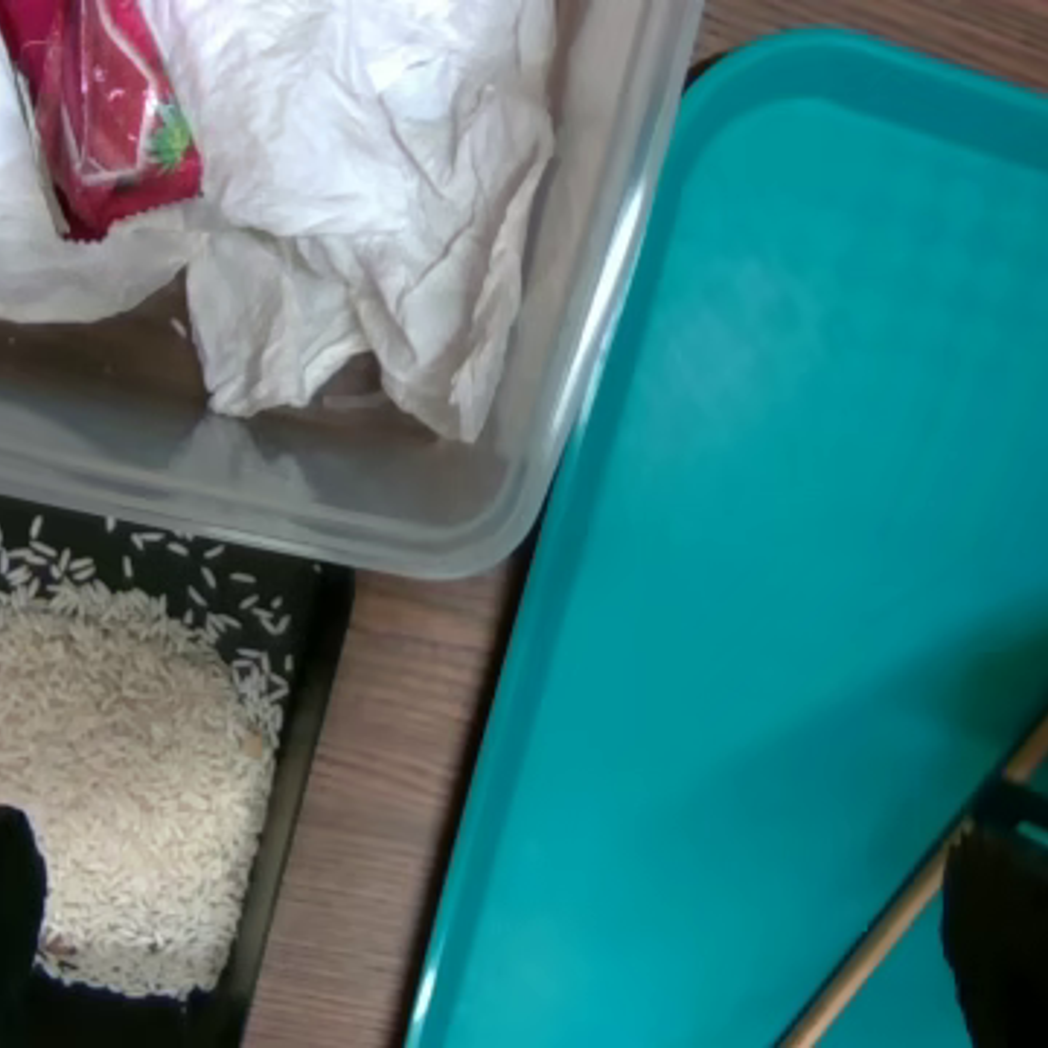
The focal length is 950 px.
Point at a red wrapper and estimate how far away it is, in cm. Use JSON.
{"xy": [88, 106], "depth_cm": 21.3}
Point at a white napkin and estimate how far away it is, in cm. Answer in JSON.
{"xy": [350, 202], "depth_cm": 22.7}
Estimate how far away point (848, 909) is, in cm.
32.0
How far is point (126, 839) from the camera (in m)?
0.285
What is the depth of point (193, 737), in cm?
28.1
